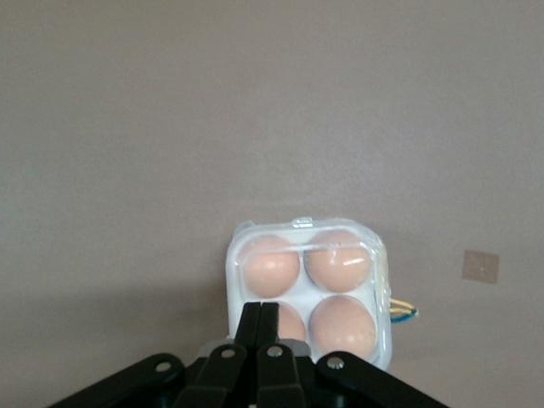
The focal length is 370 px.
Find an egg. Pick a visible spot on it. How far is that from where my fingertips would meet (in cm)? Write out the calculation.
Where the fingertips would meet: at (261, 323), depth ≈ 16.4 cm
Egg: at (339, 265), depth ≈ 23.4 cm
Forward = object depth - fingertip depth = 23.4 - 16.4 = 7.0 cm
Right of the fingertips ≈ 4.6 cm
Down from the fingertips ≈ -1.1 cm
Straight-line distance = sqrt(forward^2 + right^2 + down^2) = sqrt(7.0^2 + 4.6^2 + (-1.1)^2) = 8.4 cm
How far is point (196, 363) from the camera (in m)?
0.124
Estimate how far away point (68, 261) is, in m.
0.265
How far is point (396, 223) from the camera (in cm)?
28.8
